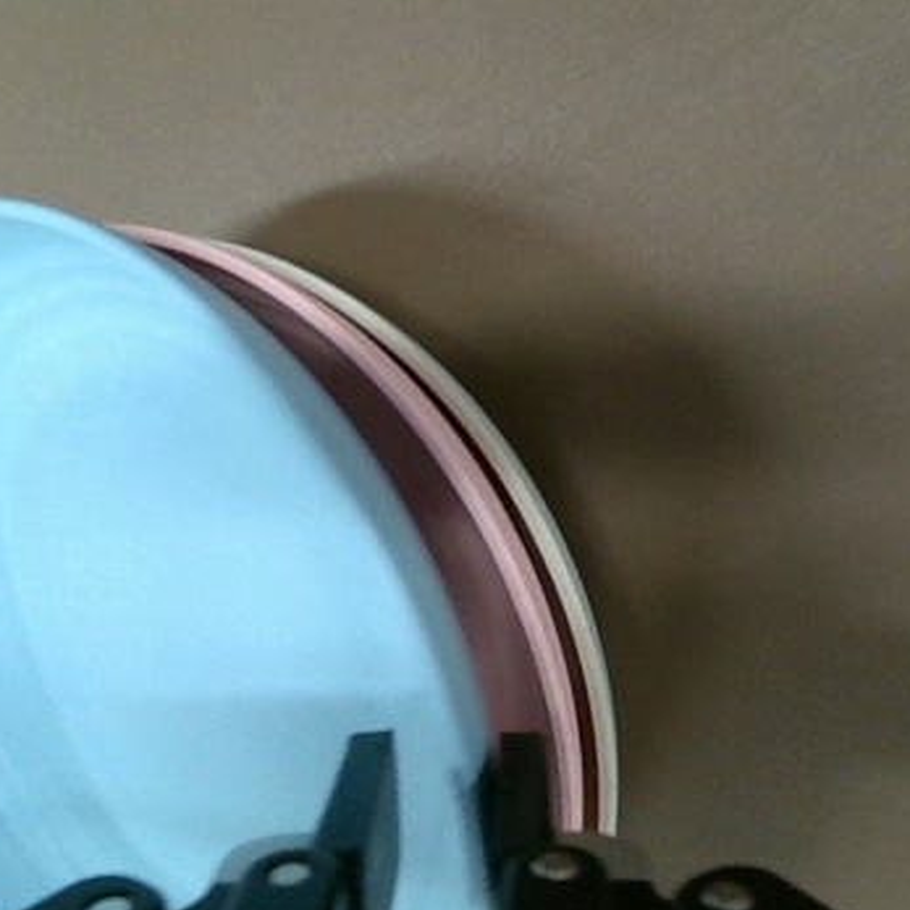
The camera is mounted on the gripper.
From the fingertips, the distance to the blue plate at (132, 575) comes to 9.4 centimetres.
